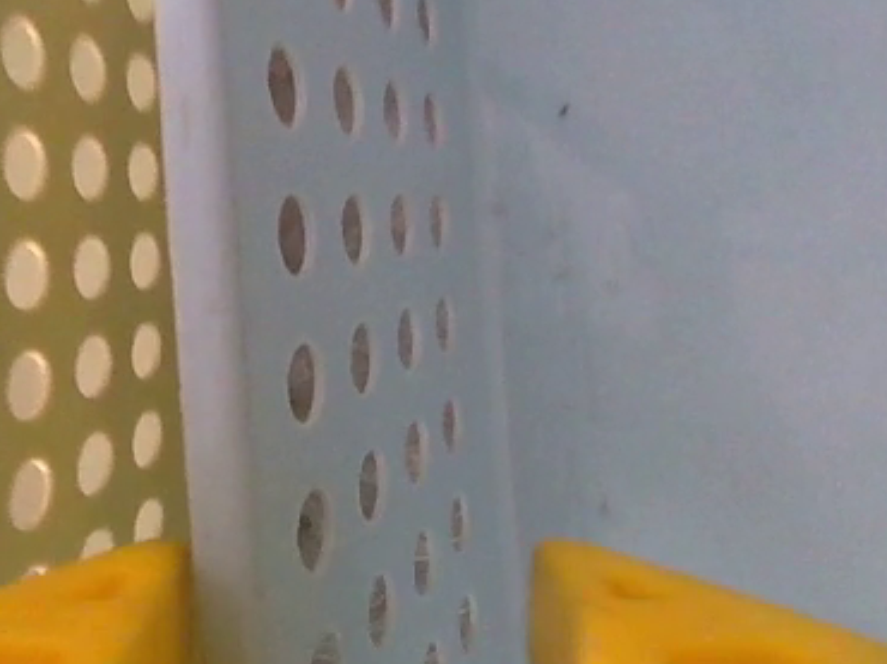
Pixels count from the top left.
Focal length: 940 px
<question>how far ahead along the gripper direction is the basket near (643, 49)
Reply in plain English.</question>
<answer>The basket near (643, 49): 7.5 cm.</answer>
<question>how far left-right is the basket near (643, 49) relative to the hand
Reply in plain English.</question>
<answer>4.3 cm right, more or less.</answer>
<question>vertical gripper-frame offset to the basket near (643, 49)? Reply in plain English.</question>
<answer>Looks like 3.4 cm up.</answer>
